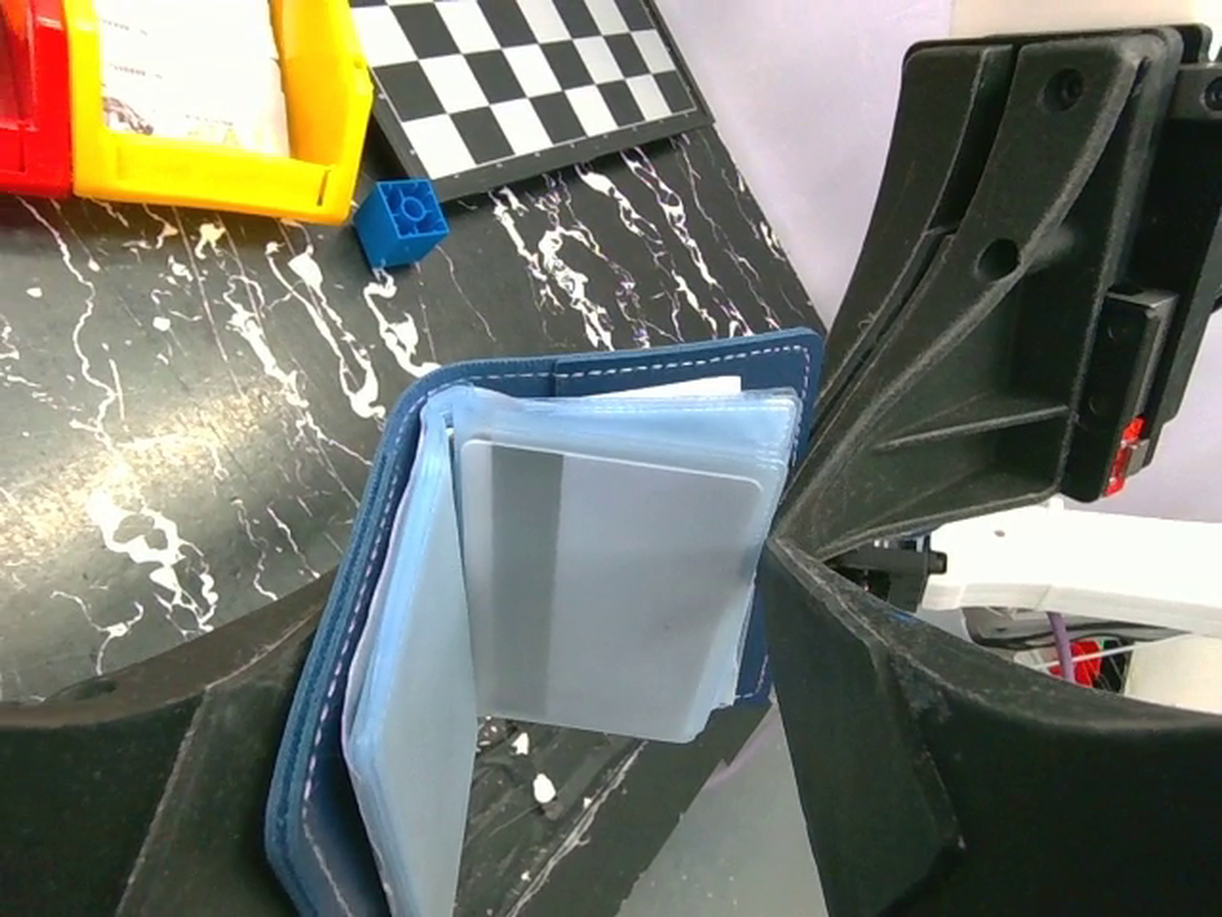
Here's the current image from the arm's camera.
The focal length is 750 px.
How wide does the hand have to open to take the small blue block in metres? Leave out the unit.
0.047
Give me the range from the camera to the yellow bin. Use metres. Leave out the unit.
0.365
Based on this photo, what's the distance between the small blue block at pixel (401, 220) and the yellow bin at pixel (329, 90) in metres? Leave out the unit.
0.069
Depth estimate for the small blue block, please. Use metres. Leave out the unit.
0.397
